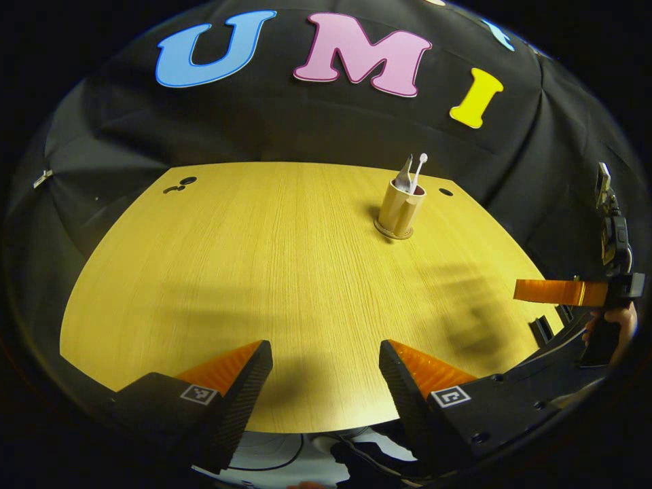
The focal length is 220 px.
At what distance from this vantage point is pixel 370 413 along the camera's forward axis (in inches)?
7.25

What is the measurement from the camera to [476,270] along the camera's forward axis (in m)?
0.401

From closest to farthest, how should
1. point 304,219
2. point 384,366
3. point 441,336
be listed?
point 384,366 < point 441,336 < point 304,219

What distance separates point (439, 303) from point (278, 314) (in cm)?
26.7

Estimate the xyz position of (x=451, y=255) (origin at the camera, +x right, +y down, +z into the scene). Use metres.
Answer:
(0.280, 0.027, 0.427)

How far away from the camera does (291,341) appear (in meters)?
0.255

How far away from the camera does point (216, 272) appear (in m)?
0.322

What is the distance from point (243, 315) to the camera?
0.898 feet

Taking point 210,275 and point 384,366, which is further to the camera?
point 210,275

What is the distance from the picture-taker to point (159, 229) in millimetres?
379

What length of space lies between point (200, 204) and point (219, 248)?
0.185m

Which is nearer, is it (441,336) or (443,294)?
(441,336)

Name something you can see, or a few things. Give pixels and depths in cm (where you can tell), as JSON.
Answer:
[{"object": "white toothbrush", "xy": [422, 160]}, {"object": "wooden table", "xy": [248, 272], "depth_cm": 33.3}, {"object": "round coaster", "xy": [394, 236], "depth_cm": 43.9}]

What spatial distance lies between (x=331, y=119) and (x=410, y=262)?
19.34 inches

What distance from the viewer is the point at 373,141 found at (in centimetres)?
60.5

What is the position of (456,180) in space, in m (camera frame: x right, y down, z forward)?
(0.535, -0.304, 0.745)

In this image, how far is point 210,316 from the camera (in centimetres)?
26.1

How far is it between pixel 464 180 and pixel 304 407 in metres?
0.967
